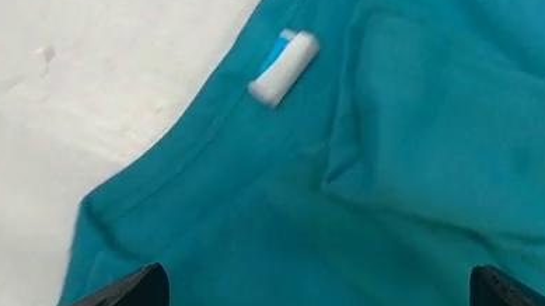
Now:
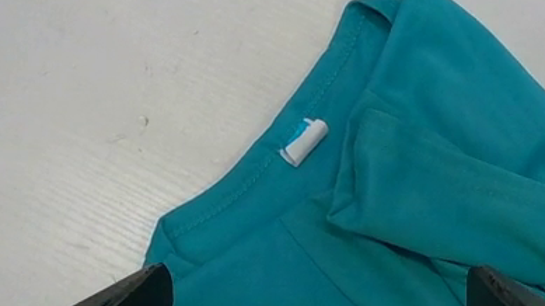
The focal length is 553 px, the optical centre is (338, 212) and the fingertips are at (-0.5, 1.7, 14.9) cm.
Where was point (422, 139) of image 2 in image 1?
[458, 55]
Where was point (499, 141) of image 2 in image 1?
out of view
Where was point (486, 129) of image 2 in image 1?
out of view
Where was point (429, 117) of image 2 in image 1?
[470, 16]
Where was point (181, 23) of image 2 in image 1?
out of view
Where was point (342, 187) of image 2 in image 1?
[341, 138]
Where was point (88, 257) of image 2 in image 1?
out of view
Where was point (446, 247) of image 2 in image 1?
[496, 215]
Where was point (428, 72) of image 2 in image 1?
out of view
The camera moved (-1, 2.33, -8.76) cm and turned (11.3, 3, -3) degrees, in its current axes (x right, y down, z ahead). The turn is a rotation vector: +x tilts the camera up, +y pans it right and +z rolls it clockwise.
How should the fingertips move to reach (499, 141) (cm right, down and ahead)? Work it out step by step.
Same point in image 1: out of view, so can't triangulate
Estimated depth ≈ 29.5 cm
Right of the camera = (x − centre x) × depth ÷ focal length = (499 − 338) × 29.5 ÷ 553 = 8.6 cm
Down from the camera = (y − centre y) × depth ÷ focal length = (141 − 212) × 29.5 ÷ 553 = -3.8 cm
From the fingertips = (right, down, depth) − fingertips = (8.6, -3.8, 29.5) − (-0.5, 1.7, 14.9) = (9.1, -5.5, 14.6) cm
Between the fingers? no
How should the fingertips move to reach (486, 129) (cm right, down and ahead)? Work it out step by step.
Same point in image 1: out of view, so can't triangulate
Estimated depth ≈ 29.5 cm
Right of the camera = (x − centre x) × depth ÷ focal length = (486 − 338) × 29.5 ÷ 553 = 7.9 cm
Down from the camera = (y − centre y) × depth ÷ focal length = (129 − 212) × 29.5 ÷ 553 = -4.4 cm
From the fingertips = (right, down, depth) − fingertips = (7.9, -4.4, 29.5) − (-0.5, 1.7, 14.9) = (8.4, -6.1, 14.6) cm
Between the fingers? no
